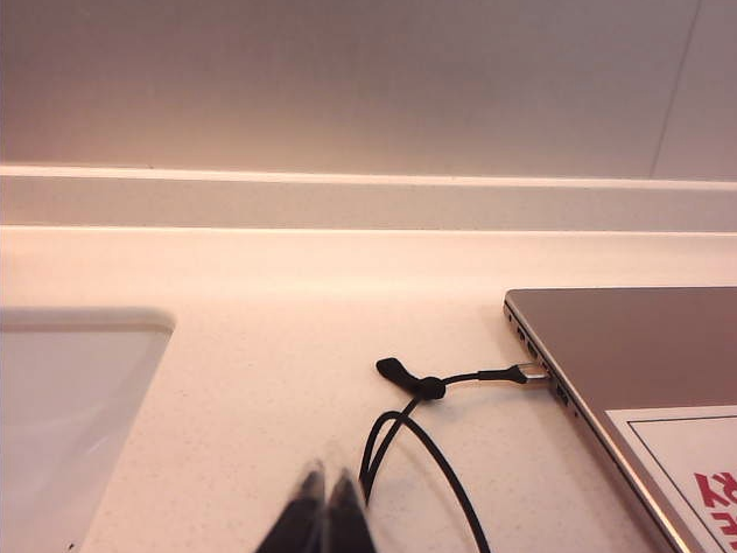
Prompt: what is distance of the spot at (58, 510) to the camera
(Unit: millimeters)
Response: 226 mm

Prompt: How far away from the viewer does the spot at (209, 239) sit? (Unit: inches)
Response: 19.3 in

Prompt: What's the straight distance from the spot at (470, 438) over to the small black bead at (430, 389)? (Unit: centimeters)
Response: 3.5 cm

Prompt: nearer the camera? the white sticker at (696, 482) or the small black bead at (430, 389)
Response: the white sticker

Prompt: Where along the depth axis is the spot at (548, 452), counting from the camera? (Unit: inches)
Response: 10.4 in

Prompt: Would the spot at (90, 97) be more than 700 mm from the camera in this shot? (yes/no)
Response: no

